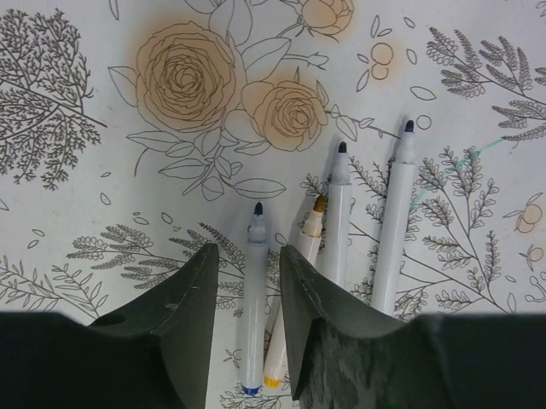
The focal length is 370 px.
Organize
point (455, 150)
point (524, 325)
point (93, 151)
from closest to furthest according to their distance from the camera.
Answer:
point (524, 325), point (93, 151), point (455, 150)

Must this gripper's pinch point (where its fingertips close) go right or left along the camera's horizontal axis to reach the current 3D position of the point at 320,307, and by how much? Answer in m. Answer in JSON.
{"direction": "right", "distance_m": 0.020}

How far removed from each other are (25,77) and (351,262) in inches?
5.72

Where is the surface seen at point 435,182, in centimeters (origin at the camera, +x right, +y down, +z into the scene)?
(6.8, -0.9, 16.0)

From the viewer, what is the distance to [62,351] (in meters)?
0.034

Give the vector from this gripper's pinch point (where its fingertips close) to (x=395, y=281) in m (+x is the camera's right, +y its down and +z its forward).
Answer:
(0.062, 0.013, 0.011)

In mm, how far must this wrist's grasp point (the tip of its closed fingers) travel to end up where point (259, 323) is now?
35

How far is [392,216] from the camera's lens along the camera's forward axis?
0.506ft

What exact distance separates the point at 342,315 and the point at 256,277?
81mm

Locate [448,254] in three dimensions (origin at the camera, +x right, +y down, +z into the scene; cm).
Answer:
(7.9, 2.3, 17.0)

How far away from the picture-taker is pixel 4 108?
0.127 meters

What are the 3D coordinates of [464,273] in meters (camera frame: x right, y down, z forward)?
(0.088, 0.032, 0.174)

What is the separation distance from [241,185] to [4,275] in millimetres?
103

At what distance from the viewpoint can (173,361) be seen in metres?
0.064

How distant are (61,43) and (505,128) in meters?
0.177

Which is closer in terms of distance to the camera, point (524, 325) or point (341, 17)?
point (524, 325)

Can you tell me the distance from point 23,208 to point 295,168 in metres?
0.107

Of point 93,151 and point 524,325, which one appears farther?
point 93,151

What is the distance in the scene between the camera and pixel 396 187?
0.151 metres

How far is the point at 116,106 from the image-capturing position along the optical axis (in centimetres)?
13.3

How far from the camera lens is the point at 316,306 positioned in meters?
0.084

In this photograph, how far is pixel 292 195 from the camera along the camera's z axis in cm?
15.2

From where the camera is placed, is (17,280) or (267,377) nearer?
(17,280)

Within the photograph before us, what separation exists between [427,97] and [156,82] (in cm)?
10.6

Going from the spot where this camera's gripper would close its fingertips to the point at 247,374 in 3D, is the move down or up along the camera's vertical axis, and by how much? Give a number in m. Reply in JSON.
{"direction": "down", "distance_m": 0.057}

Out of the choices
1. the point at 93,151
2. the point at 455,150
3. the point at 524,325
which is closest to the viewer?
the point at 524,325

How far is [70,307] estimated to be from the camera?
0.149 m
